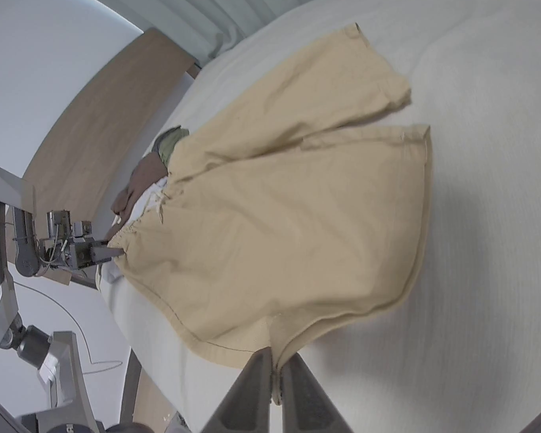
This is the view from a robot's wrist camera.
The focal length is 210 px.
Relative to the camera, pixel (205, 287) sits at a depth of 8.1 inches.
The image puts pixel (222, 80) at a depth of 26.5 inches.
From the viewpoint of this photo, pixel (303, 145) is 8.6 inches away.
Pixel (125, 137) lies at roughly 35.8 inches from the camera.
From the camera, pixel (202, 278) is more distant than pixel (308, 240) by 2.1 inches.
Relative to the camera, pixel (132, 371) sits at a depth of 34.5 inches.
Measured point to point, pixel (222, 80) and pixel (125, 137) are 24.5 inches apart.
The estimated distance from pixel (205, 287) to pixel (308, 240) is 4.8 inches.
